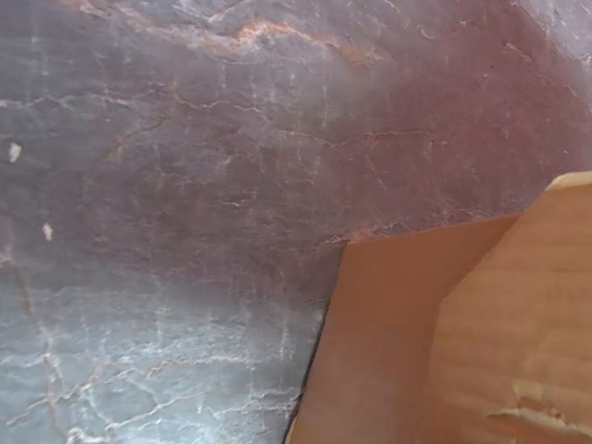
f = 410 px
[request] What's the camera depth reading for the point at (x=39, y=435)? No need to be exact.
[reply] Approx. 16 cm.
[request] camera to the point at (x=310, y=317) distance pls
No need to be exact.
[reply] Approx. 21 cm.
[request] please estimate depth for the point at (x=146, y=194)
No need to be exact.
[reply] Approx. 18 cm.
